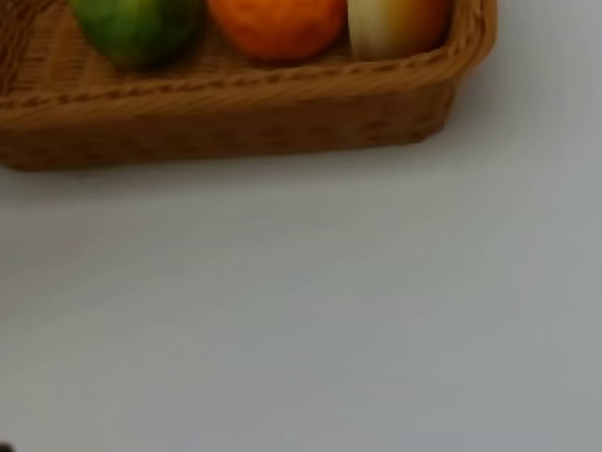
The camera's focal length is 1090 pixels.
(1) The spot at pixel column 407, row 353 is how far from the camera (cm)?
Solution: approximately 41.4 cm
(2) Checking: how far is the spot at pixel column 563, row 117 from my camera right now (cm)?
Solution: approximately 48.8 cm
(3) Of the spot at pixel column 38, row 2 and the spot at pixel column 231, row 9, which is a longer way from the camera?
Solution: the spot at pixel column 38, row 2
(4) the depth at the spot at pixel column 19, row 196 (cm)?
Solution: approximately 51.0 cm
(5) How far does the camera sit from the spot at pixel column 381, row 216 (cm)?
Solution: approximately 46.5 cm
(6) Please determine how far apart the spot at pixel column 38, row 2 and the spot at pixel column 563, row 117 are. In cm, please.
Solution: approximately 28.1 cm
(7) depth from camera for the spot at pixel column 521, row 6
In cm, please.
Solution: approximately 54.9 cm
(8) Distance, the spot at pixel column 407, row 353 to the spot at pixel column 521, row 6 (cm)?
Solution: approximately 22.2 cm
